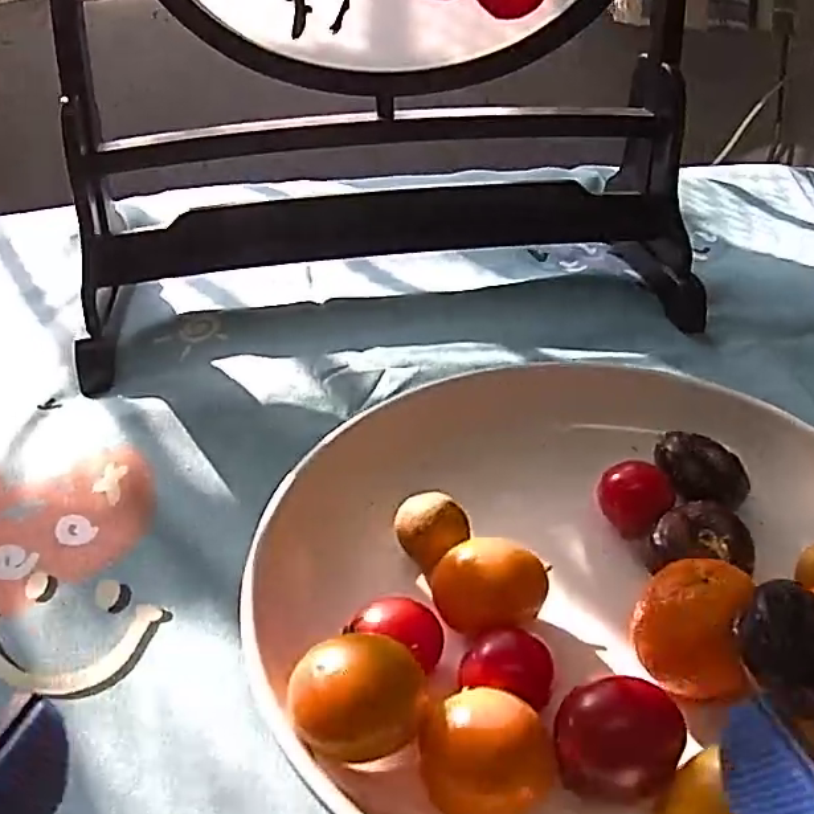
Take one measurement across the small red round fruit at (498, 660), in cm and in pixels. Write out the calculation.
True size ≈ 2.8 cm
Endpoints: (466, 651), (554, 676)
Size in the image = √((554 − 466)² + (676 − 651)²) = 91 px
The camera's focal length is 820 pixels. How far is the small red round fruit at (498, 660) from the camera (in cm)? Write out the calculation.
Depth = focal length × true size ÷ size in the image = 820 × 2.8 ÷ 91 = 25.2 cm
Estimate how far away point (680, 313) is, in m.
0.459
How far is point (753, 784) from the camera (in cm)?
10.1
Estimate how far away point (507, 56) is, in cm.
40.1
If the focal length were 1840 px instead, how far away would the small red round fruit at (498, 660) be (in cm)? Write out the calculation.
Depth = focal length × true size ÷ size in the image = 1840 × 2.8 ÷ 91 = 56.6 cm
